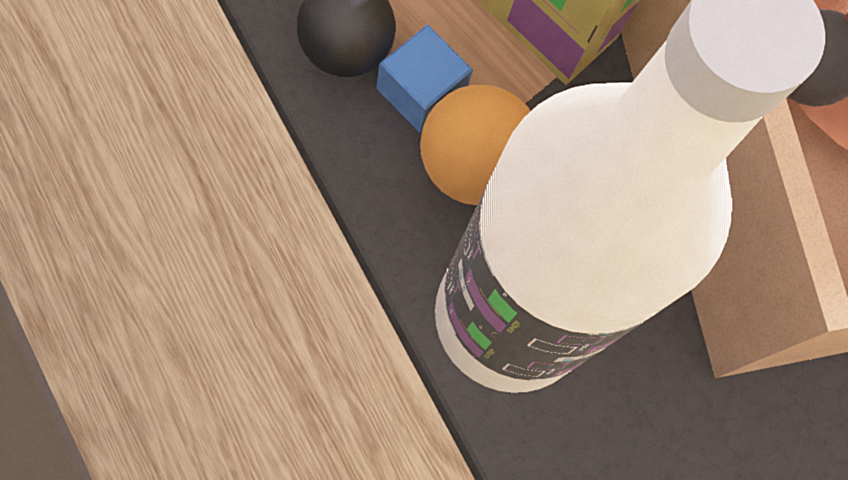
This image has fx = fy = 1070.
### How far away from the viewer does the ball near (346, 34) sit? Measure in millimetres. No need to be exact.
499 mm

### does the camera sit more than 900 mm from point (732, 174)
no

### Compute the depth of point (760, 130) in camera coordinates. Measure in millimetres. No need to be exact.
428 mm

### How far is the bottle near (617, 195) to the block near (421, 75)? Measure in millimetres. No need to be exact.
234 mm

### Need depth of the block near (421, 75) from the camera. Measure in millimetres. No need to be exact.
510 mm

